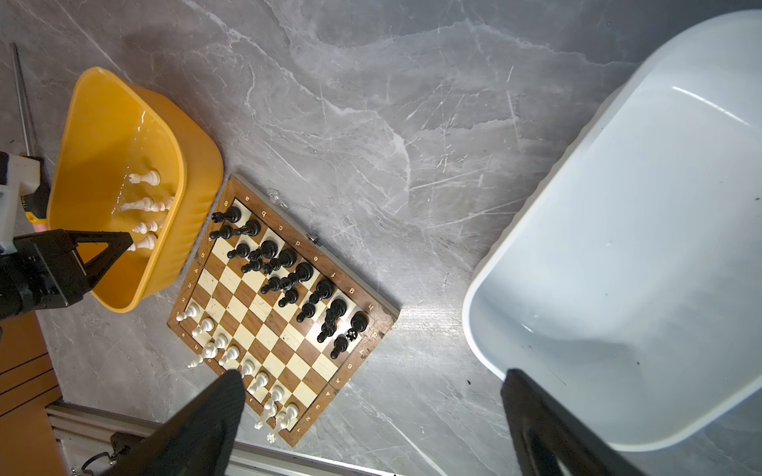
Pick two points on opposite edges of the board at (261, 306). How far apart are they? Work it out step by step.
Physical size ≈ 23.8 cm
Opposite edges: (197, 251), (347, 380)
Apparent size = √((347 − 197)² + (380 − 251)²) = 198 px
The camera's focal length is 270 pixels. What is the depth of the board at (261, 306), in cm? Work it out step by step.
Distance from the camera = focal length × physical size / apparent size = 270 × 23.8 / 198 = 32.5 cm
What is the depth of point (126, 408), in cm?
48.0
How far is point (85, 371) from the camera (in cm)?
49.6
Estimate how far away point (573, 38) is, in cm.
20.7
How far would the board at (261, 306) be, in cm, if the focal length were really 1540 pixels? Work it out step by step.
Distance from the camera = focal length × physical size / apparent size = 1540 × 23.8 / 198 = 185.1 cm
